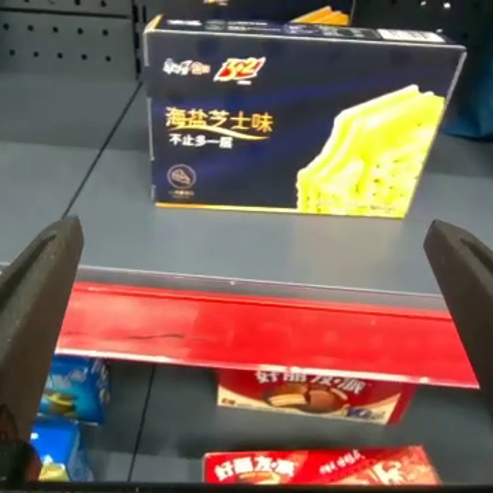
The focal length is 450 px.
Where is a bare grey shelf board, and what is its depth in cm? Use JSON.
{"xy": [284, 248], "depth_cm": 27.7}
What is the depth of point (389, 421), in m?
0.63
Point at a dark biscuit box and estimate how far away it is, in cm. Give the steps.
Location: (296, 107)
Opposite edges: (150, 110), (439, 124)
Apparent span = √((439 - 150)² + (124 - 110)²) = 289 px
Actual span ≈ 17.1 cm
Distance = focal length × actual span / apparent span = 450 × 17.1 / 289 = 26.6 cm
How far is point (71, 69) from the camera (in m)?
0.47
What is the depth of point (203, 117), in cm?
26.7
